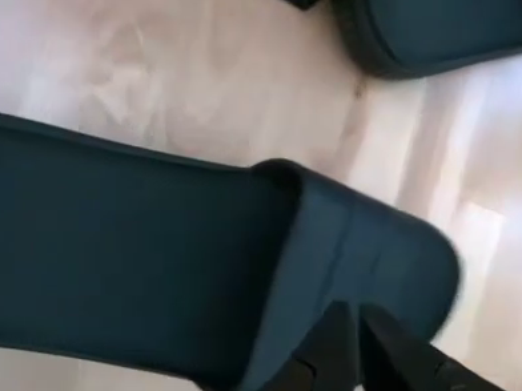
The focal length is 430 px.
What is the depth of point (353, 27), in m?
0.213
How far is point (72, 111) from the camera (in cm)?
17.7
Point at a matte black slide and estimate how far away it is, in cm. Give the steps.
Position in the image: (87, 248)
Edges: (144, 369), (179, 157)
Size in pixels = √((179 - 144)² + (369 - 157)²) = 215 px
True size ≈ 9.4 cm
Distance from the camera = focal length × true size / size in pixels = 430 × 9.4 / 215 = 18.8 cm
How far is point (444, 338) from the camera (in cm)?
29.4
